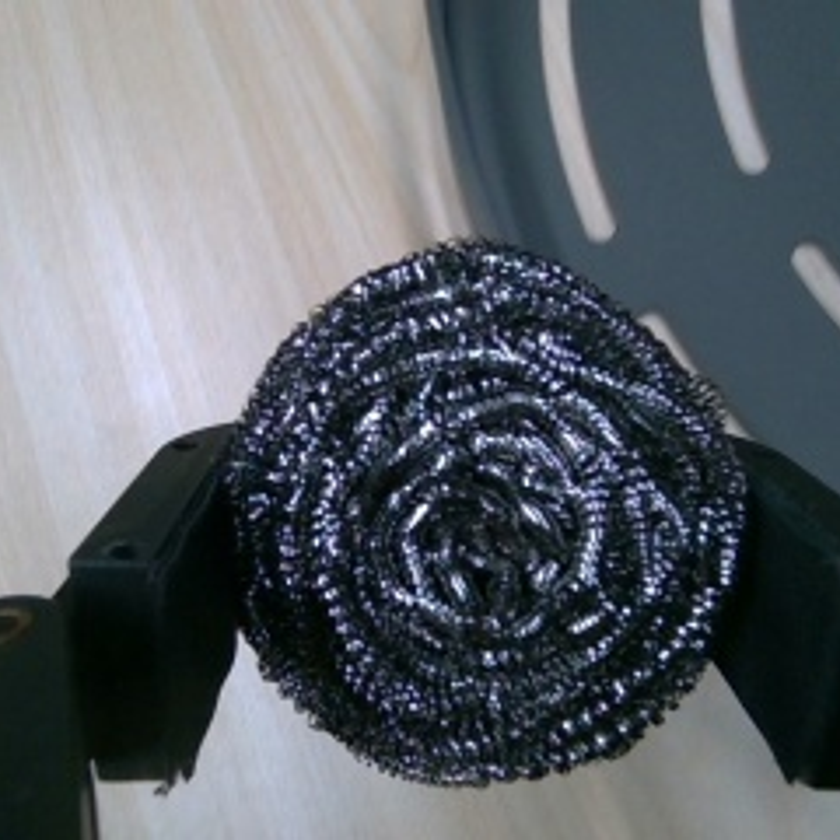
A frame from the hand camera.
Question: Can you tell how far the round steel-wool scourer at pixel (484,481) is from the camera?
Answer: 6.4 cm

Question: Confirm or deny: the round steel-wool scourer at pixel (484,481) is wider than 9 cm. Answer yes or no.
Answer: no

